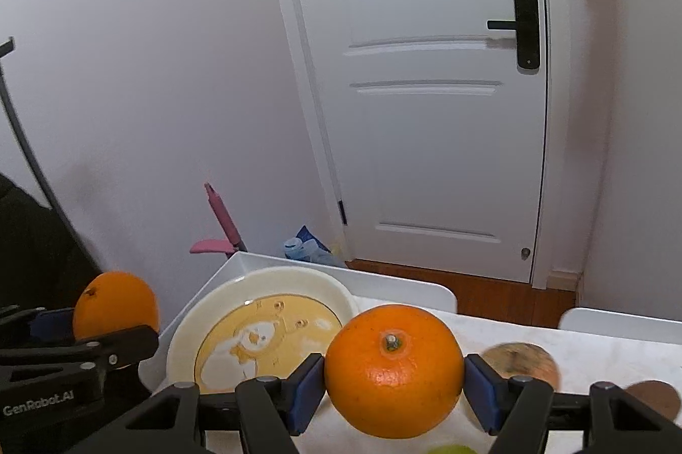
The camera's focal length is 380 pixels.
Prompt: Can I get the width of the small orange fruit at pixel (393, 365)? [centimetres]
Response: About 4.9 cm

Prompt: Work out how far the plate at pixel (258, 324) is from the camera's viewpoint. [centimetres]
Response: About 39.1 cm

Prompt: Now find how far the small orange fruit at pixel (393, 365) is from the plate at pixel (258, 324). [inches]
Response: About 12.1 in

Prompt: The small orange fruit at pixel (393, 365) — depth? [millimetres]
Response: About 121 mm

